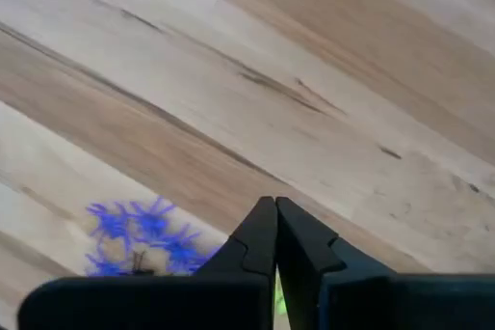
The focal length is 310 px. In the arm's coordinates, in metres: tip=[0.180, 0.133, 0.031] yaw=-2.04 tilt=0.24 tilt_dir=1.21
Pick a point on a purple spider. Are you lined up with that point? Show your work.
Purple spider: at (111, 229)
Where the gripper would land: (291, 165)
Gap right in the picture ≈ -0.101 m
Gap up in the picture ≈ -0.049 m
Picture right, in the arm's axes = (cos(yaw), sin(yaw)) = (cos(-2.04), sin(-2.04)) = (-0.452, -0.892)
Picture up, in the arm's axes = (-sin(yaw), cos(yaw)) = (0.892, -0.452)
Move = gap right × picture right + gap up × picture up = -0.101 × (-0.452, -0.892) + (-0.049) × (0.892, -0.452) = (0.002, 0.112) m
Target = tip + move = (0.180, 0.133) + (0.002, 0.112) = (0.182, 0.245) m
Length of the move = √(0.002² + 0.112²) = 0.112 m
Lined up (within 0.02 m)? 0.112 ≥ 0.02, so no
